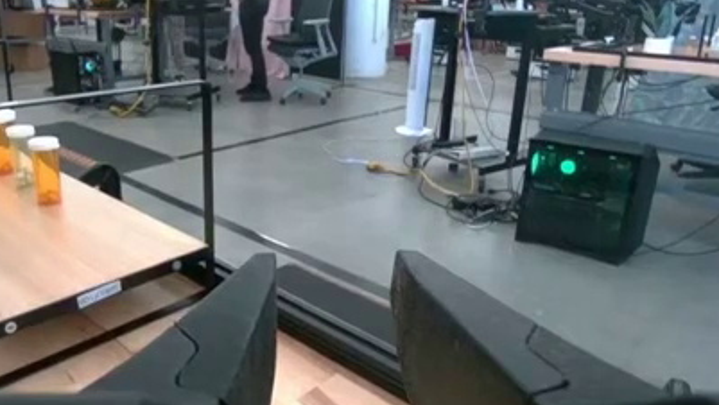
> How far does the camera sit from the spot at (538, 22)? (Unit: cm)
I'd say 291.9 centimetres.
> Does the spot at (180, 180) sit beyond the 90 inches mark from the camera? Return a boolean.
True
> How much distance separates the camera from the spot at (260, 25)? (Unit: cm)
Its depth is about 452.5 centimetres.
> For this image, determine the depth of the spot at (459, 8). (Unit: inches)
Around 121.3 inches.
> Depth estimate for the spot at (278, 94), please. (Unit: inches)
The depth is 208.5 inches.
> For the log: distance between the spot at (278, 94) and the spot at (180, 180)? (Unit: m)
It's about 2.393 metres.
